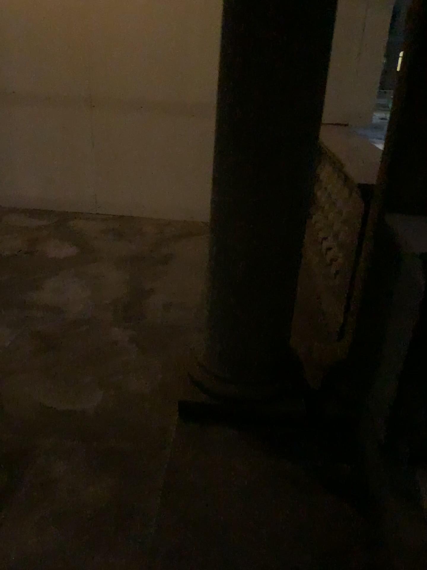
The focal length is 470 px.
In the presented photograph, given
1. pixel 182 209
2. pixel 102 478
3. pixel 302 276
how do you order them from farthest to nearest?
pixel 182 209 → pixel 302 276 → pixel 102 478

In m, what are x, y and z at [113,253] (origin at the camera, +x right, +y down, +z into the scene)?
(-0.83, -0.21, 3.93)

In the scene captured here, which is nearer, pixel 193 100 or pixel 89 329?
pixel 89 329

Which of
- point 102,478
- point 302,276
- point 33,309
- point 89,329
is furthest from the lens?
point 302,276

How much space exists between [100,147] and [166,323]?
2449mm

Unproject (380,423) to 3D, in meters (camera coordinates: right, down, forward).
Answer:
(0.65, 0.56, 1.84)

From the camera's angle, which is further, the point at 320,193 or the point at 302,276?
the point at 320,193

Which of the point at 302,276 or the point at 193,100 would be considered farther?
the point at 193,100

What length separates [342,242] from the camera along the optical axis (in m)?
3.43

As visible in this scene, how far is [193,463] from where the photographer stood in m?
1.89

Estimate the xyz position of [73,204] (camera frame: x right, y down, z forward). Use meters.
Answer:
(-1.44, -0.77, 4.89)

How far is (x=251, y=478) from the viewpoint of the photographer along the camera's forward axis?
6.03ft

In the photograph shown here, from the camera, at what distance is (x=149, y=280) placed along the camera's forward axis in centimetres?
347

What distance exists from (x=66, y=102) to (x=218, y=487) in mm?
3900

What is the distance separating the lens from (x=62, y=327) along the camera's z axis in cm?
281

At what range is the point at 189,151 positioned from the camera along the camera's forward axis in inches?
179

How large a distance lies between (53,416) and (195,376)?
0.66 meters

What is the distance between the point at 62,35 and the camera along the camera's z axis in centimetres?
424

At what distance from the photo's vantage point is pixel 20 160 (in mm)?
4727

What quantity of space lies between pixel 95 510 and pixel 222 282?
0.98 metres

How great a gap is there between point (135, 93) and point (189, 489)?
3.67 meters

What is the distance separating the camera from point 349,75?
4105mm

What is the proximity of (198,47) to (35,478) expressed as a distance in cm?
371
